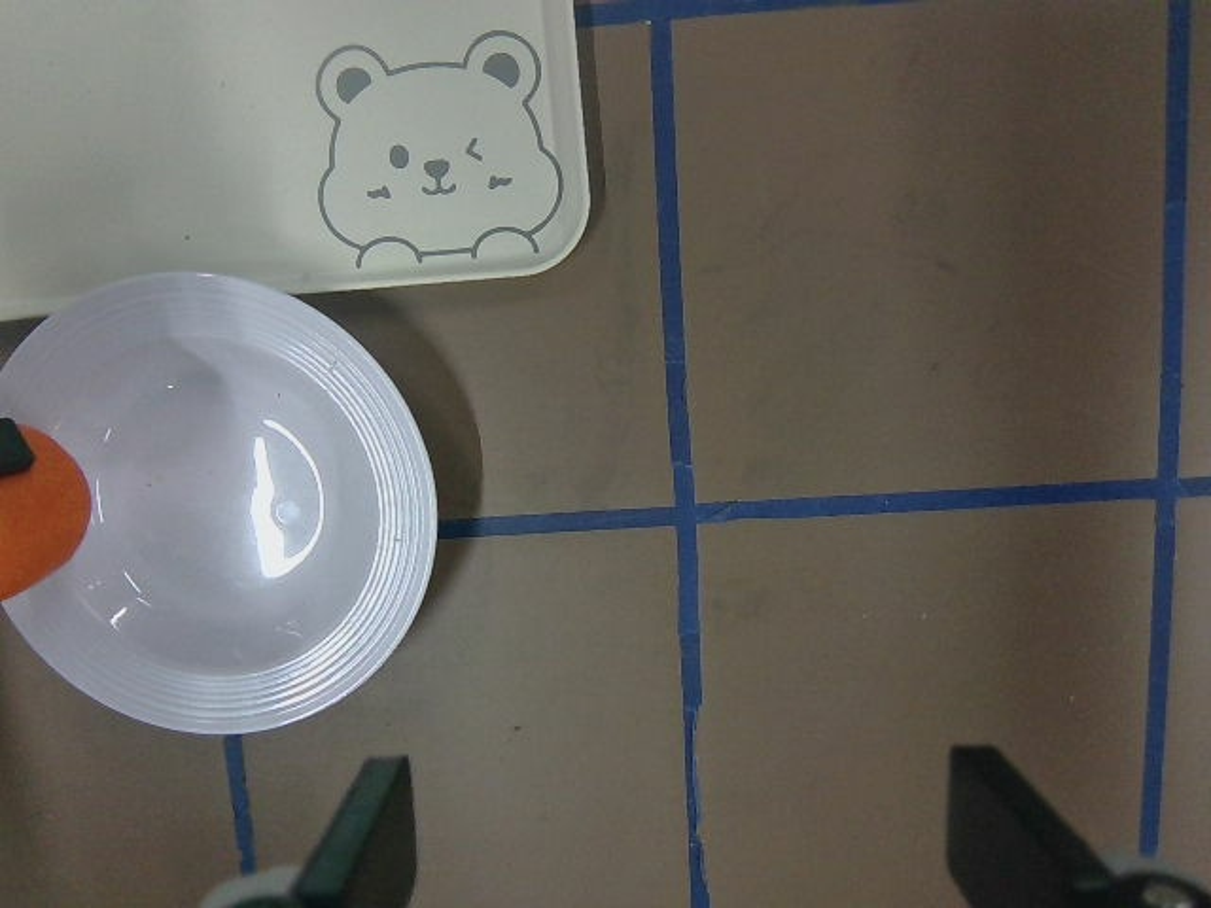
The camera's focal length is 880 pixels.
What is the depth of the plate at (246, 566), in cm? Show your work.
Physical span ~ 22.3 cm
Opposite edges: (218, 277), (218, 734)
Span in pixels = 734 - 277 = 457 px
Depth = focal length * physical span / span in pixels = 880 * 22.3 / 457 = 42.9 cm
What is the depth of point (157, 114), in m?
0.412
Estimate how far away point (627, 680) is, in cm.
45.7
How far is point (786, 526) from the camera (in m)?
0.440
